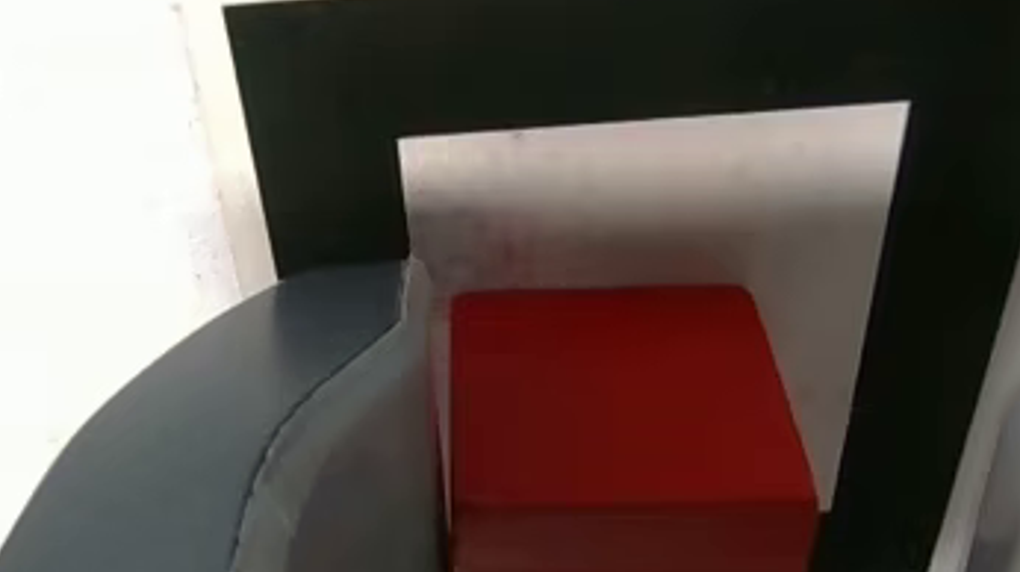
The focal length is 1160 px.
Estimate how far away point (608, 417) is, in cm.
13.4
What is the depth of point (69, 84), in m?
0.137
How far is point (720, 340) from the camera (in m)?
0.145
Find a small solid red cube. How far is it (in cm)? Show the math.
Pixel: (632, 473)
Edge pixels: (451, 504), (814, 496)
Size in pixels = sqrt((814 - 451)^2 + (504 - 496)^2) = 363 px
Physical size ≈ 3.9 cm
Depth = focal length * physical size / size in pixels = 1160 * 3.9 / 363 = 12.5 cm
